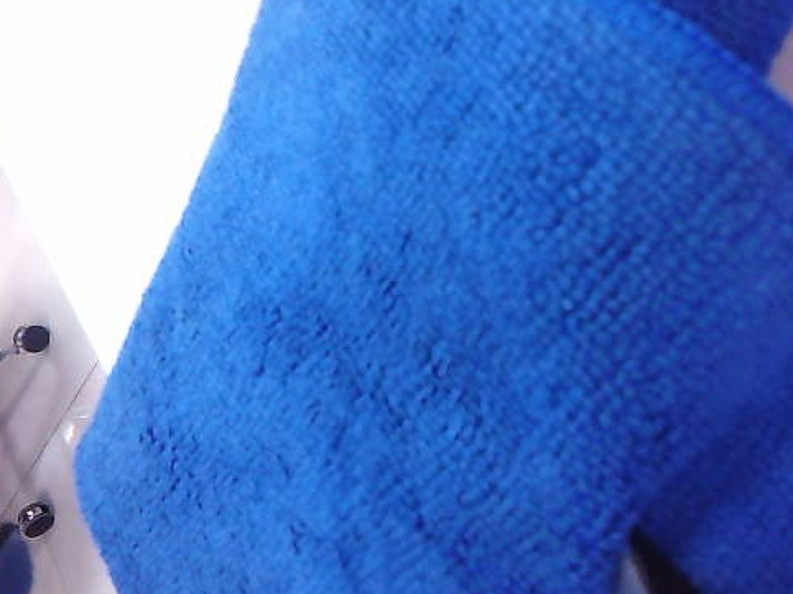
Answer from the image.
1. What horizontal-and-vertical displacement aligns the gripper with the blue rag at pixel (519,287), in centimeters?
2.7 cm to the right, 2.1 cm up.
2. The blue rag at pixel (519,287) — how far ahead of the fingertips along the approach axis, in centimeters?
About 2.5 cm.
